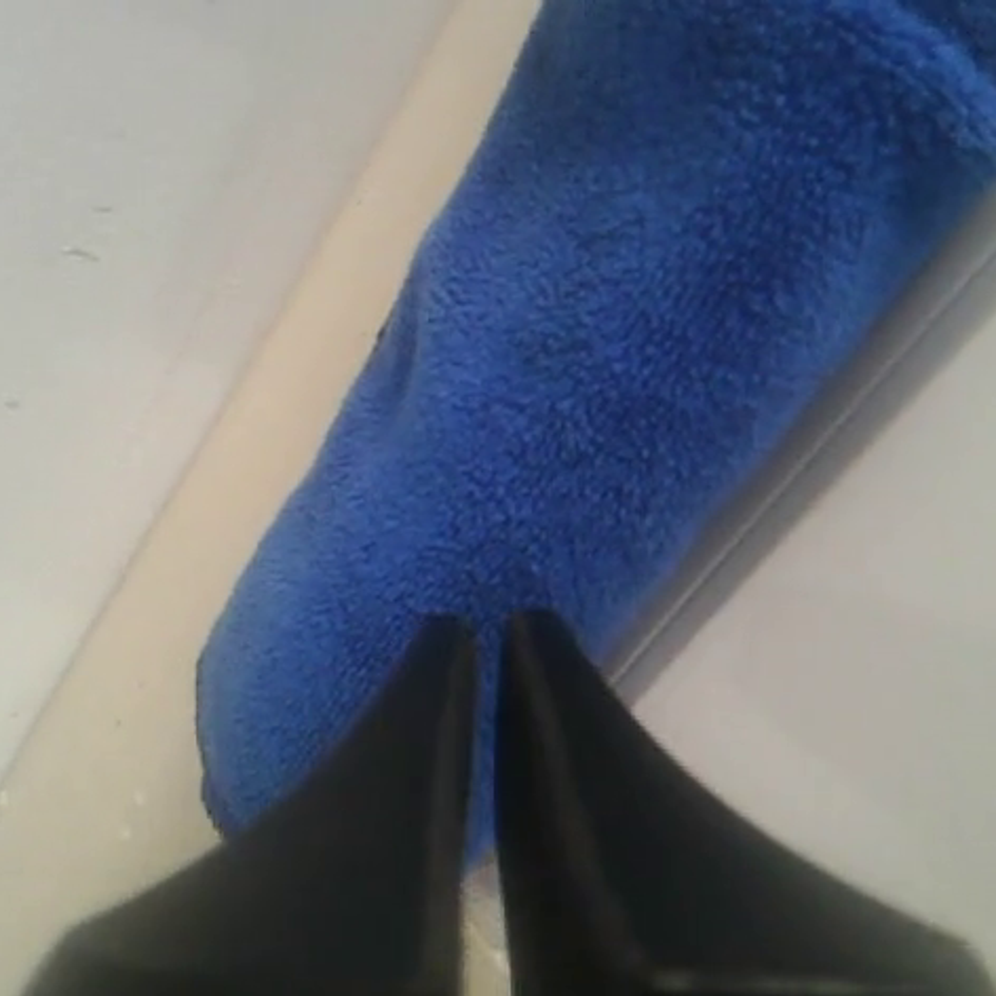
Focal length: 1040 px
Prompt: Looking at this frame, how far are the fingertips from the blue cloth at <663, 359> (m)?
Response: 0.047 m

Prompt: Estimate the left/right move needed to align the gripper with the whiteboard at <959, 720>. [m]
Response: right: 0.056 m

Prompt: how far in front of the tool tip is the whiteboard at <959, 720>, along the approach
[m]
Response: 0.009 m

